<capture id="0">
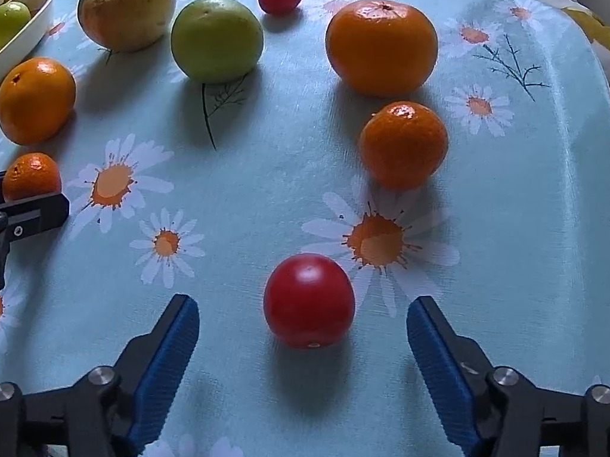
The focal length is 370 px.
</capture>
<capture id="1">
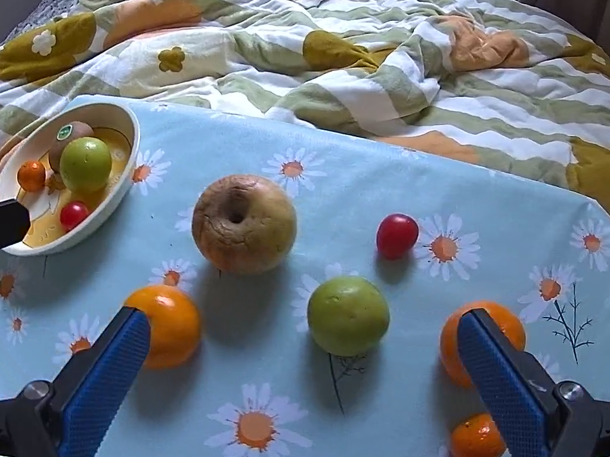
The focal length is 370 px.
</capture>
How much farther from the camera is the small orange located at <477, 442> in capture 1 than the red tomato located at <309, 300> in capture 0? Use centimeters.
5.2cm

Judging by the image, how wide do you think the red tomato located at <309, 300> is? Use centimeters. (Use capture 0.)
3.0cm

